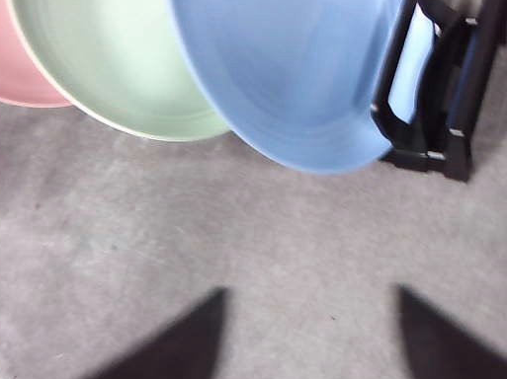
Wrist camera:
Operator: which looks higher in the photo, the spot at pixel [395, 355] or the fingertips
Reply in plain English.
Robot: In the photo, the fingertips appear higher than the spot at pixel [395, 355].
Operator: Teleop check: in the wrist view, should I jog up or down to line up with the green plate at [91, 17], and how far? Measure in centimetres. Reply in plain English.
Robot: 7.4 centimetres up in the wrist view.
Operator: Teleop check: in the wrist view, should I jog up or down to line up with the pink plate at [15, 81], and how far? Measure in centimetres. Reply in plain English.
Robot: 2.3 centimetres up in the wrist view.
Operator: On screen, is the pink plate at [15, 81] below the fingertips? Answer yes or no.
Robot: No.
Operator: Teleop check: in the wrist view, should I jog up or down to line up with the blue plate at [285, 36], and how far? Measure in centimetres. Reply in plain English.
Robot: 6.3 centimetres up in the wrist view.
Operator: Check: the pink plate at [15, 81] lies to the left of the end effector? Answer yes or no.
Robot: Yes.
